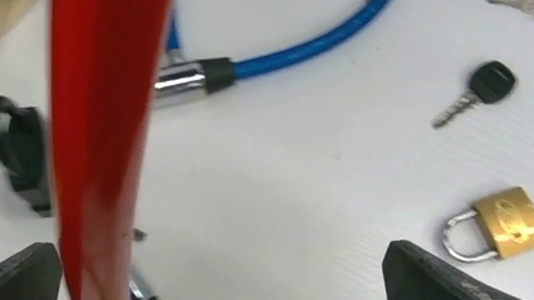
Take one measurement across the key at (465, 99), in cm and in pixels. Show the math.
True size ≈ 6.3 cm
Opposite edges: (432, 122), (510, 70)
Size in the image = sqrt((510 - 432)^2 + (122 - 70)^2) = 94 px
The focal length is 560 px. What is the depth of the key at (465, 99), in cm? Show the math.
Depth = focal length * true size / size in the image = 560 * 6.3 / 94 = 37.5 cm
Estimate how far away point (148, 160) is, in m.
0.36
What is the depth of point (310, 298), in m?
0.33
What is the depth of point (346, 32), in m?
0.37
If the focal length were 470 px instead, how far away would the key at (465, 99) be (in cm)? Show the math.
Depth = focal length * true size / size in the image = 470 * 6.3 / 94 = 31.5 cm
